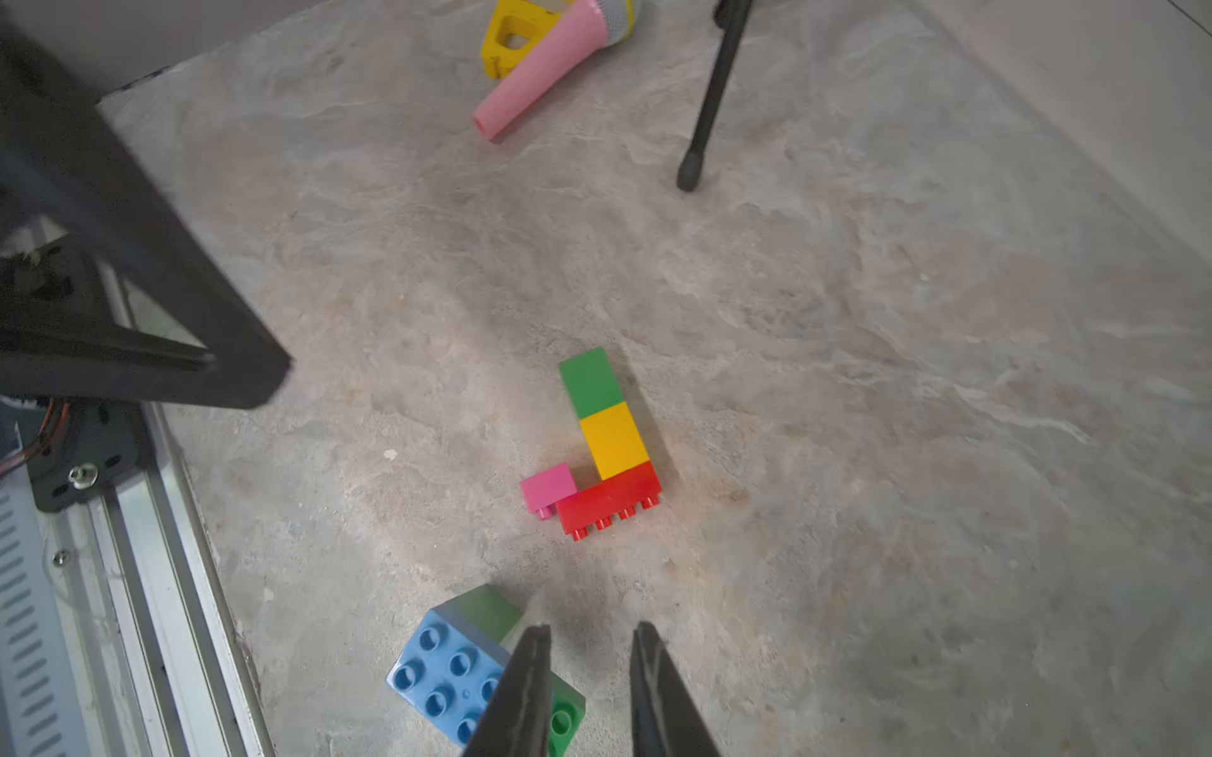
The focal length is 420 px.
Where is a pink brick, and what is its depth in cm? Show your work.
Location: (548, 487)
Endpoints: (525, 503), (575, 481)
Apparent size = sqrt((575 - 525)**2 + (503 - 481)**2) = 55 px
Actual size ~ 3.3 cm
Distance = focal length * actual size / apparent size = 420 * 3.3 / 55 = 25.2 cm
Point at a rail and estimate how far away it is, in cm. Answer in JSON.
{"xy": [165, 557], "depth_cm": 28.3}
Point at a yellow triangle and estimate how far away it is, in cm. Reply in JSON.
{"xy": [505, 40], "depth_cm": 39.8}
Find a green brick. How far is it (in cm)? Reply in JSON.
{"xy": [591, 383], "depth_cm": 27.6}
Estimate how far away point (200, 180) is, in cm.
37.4
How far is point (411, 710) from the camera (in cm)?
25.7
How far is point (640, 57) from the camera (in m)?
0.409
